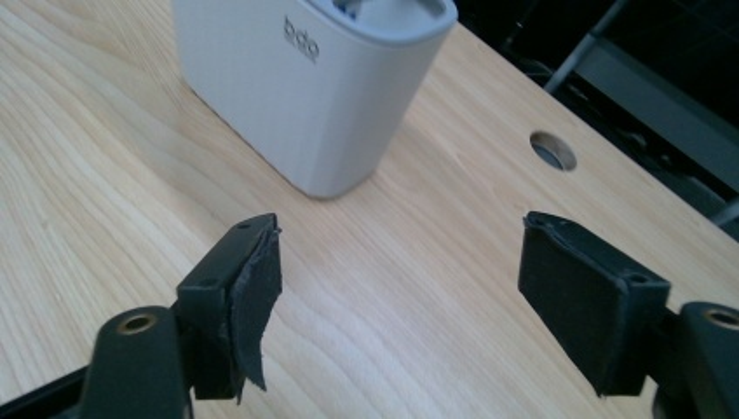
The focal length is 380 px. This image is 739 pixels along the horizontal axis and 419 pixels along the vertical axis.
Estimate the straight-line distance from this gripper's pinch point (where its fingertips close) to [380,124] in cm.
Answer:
9.6

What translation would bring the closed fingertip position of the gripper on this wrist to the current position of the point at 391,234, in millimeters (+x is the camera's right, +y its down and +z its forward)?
(5, 9, 122)

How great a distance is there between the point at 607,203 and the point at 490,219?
0.431ft

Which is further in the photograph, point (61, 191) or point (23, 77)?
point (23, 77)

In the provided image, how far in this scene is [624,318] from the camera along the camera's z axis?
0.07 meters

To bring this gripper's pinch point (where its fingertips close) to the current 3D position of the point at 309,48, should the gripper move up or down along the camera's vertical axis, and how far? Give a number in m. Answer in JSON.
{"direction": "up", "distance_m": 0.074}

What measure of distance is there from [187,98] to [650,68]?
1.90 metres

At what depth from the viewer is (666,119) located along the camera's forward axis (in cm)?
149.2

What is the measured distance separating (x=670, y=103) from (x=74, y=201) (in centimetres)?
187.6

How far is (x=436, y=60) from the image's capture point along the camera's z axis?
1.229 feet

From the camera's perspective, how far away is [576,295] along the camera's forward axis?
0.253ft

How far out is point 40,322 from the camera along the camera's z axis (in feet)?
0.51

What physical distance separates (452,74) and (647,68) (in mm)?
1550

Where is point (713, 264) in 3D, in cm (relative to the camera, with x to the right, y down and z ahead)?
(29.3, 4.7, 32.0)

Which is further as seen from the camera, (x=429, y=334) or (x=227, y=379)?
(x=429, y=334)

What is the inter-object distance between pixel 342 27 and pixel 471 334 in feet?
0.56

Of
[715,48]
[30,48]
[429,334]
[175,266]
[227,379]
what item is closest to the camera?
[227,379]

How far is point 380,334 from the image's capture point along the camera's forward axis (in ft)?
0.64

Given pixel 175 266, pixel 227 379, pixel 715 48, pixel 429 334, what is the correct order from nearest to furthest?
pixel 227 379
pixel 175 266
pixel 429 334
pixel 715 48

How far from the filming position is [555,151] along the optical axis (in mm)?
348

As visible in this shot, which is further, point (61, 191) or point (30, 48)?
point (30, 48)

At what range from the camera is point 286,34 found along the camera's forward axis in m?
0.16

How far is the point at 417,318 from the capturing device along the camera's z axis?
207 millimetres

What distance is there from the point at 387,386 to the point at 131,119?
0.21m

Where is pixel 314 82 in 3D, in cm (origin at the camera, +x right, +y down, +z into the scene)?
(-2.4, -5.6, 16.8)

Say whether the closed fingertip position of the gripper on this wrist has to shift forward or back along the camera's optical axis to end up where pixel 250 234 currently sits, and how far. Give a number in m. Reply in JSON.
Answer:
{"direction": "back", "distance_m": 0.028}

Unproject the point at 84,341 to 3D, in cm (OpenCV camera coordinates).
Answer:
(-11.7, 5.5, 15.5)
